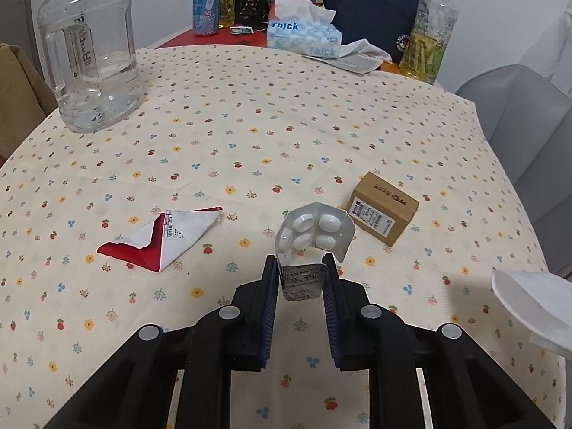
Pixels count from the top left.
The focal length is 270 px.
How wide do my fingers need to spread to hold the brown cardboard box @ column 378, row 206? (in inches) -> 1.7 inches
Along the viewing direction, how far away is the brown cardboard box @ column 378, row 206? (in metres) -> 0.177 metres
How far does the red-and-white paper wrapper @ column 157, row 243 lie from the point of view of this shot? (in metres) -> 0.158 metres
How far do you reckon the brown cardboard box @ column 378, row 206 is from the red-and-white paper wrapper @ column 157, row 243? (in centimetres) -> 15.2 centimetres
